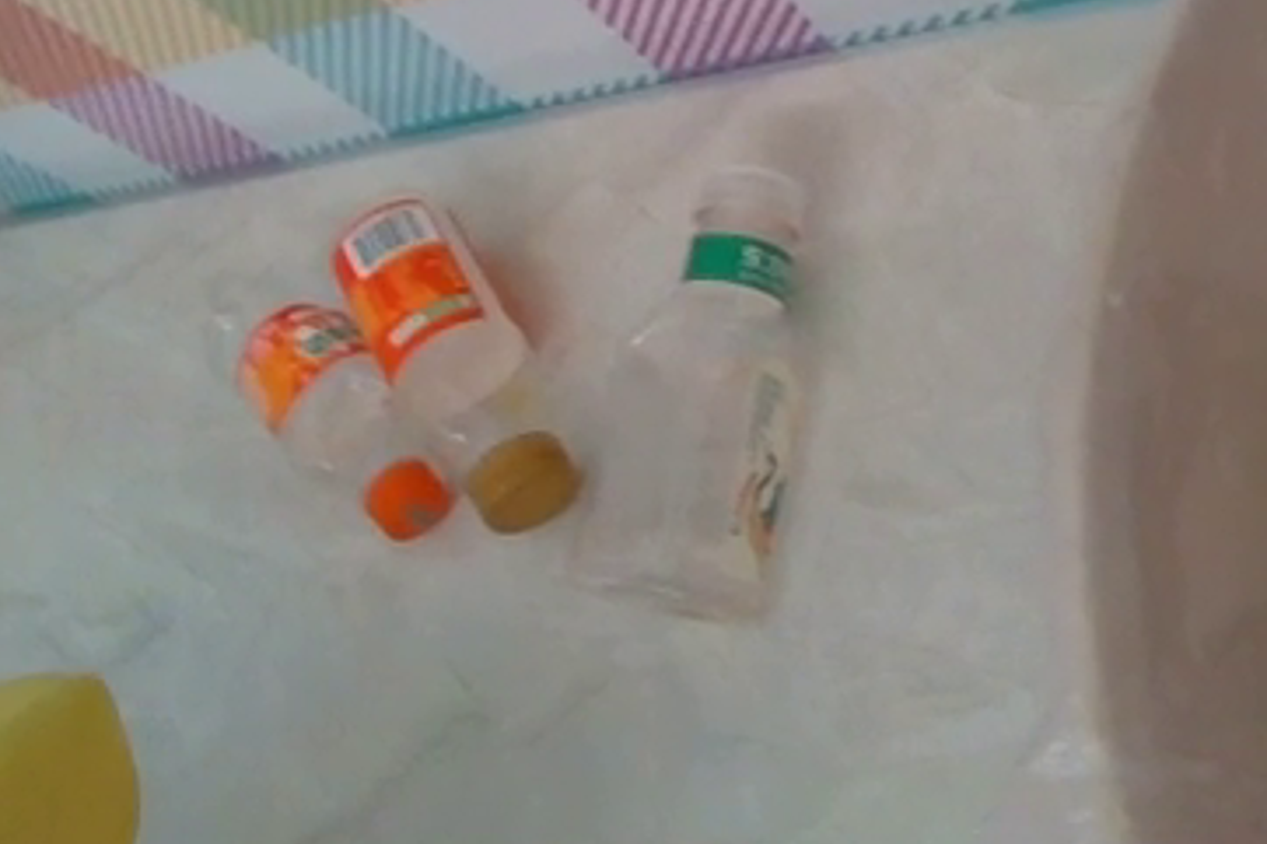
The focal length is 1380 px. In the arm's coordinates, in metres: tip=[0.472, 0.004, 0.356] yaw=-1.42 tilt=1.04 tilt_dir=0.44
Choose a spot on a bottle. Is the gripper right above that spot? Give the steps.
Bottle: pixel (684, 516)
Spot straight below the gripper: (1018, 805)
Offset right in the image ≈ -0.219 m
Offset up in the image ≈ 0.143 m
Image right, in the arm's axes = (cos(yaw), sin(yaw)) = (cos(-1.42), sin(-1.42)) = (0.150, -0.989)
Image up, in the arm's axes = (-sin(yaw), cos(yaw)) = (0.989, 0.150)
Move = offset right × image right + offset up × image up = -0.219 × (0.150, -0.989) + 0.143 × (0.989, 0.150) = (0.109, 0.238) m
Target = tip + move = (0.472, 0.004) + (0.109, 0.238) = (0.581, 0.242) m
Length of the move = √(0.109² + 0.238²) = 0.262 m
Lined up (within 0.02 m)? 0.262 ≥ 0.02, so no
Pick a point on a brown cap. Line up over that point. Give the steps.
Brown cap: pixel (519, 481)
Spot straight below the gripper: (1018, 805)
Offset right in the image ≈ -0.276 m
Offset up in the image ≈ 0.157 m
Image right, in the arm's axes = (cos(yaw), sin(yaw)) = (cos(-1.42), sin(-1.42)) = (0.150, -0.989)
Image up, in the arm's axes = (-sin(yaw), cos(yaw)) = (0.989, 0.150)
Move = offset right × image right + offset up × image up = -0.276 × (0.150, -0.989) + 0.157 × (0.989, 0.150) = (0.114, 0.297) m
Target = tip + move = (0.472, 0.004) + (0.114, 0.297) = (0.586, 0.301) m
Length of the move = √(0.114² + 0.297²) = 0.318 m
Lined up before the move (within 0.02 m)? 0.318 ≥ 0.02, so no
